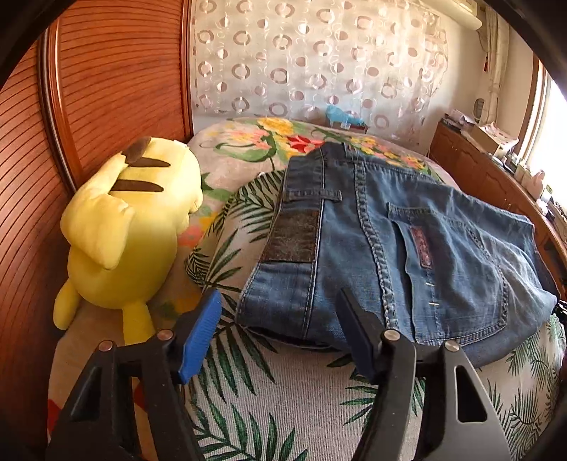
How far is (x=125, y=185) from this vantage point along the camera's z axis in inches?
12.30

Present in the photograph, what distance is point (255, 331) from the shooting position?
0.425 ft

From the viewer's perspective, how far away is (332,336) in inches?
4.36

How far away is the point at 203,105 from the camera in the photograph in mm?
1564

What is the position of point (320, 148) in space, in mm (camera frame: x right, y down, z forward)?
(48, -104, 233)

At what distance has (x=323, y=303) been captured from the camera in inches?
4.76

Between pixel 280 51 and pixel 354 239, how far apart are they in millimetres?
1778

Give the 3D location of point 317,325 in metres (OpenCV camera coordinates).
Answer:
(0.022, 0.048, 0.113)

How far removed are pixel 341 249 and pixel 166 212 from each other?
0.32 metres

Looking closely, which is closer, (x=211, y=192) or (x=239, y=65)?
(x=211, y=192)

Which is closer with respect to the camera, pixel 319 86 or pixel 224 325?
pixel 224 325

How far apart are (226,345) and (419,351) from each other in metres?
0.11

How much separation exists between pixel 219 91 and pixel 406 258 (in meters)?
1.91

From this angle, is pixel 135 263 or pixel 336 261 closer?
pixel 336 261

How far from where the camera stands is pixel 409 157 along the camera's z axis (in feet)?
3.38

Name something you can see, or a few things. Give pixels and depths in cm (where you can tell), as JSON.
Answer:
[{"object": "yellow plush toy", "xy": [130, 227], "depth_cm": 26.3}, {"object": "slatted wooden panel", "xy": [106, 89]}]

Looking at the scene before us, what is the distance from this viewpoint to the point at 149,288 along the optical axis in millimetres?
313

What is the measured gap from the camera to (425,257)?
0.532ft
